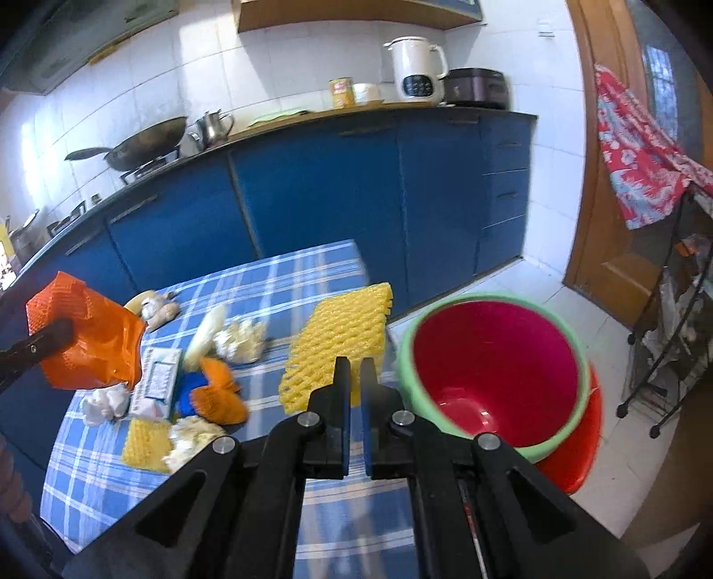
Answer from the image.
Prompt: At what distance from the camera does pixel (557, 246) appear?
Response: 105.6 centimeters.

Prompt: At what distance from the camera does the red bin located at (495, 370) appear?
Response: 40.7 centimeters.

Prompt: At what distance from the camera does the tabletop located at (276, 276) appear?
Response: 44.8 centimeters.

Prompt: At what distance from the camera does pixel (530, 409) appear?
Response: 34.9 centimeters.

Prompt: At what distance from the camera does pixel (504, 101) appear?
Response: 88.0 centimeters.

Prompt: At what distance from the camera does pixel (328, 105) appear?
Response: 99.8 centimeters.

